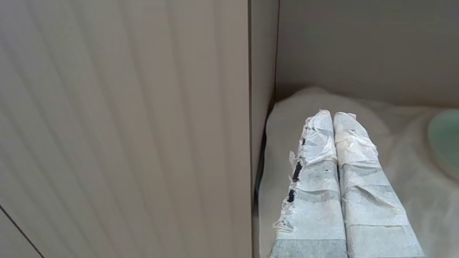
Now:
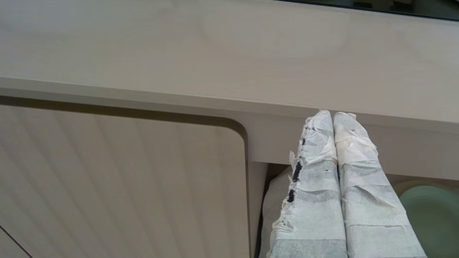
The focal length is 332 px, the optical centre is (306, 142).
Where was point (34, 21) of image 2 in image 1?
out of view
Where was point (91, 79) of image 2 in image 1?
out of view
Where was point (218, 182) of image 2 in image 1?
out of view
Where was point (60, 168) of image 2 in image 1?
out of view
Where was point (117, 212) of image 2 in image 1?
[66, 65]
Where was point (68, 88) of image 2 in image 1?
out of view
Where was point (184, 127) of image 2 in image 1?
out of view
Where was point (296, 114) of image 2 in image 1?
out of view
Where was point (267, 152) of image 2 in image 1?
out of view
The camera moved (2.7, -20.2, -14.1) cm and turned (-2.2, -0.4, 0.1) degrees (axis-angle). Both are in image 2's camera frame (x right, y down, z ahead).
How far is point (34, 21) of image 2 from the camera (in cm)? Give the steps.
Same point in image 1: out of view, so can't triangulate
Depth by eye ≈ 42.9 cm
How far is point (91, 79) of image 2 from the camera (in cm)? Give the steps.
Same point in image 1: out of view, so can't triangulate
Depth by eye ≈ 35.0 cm
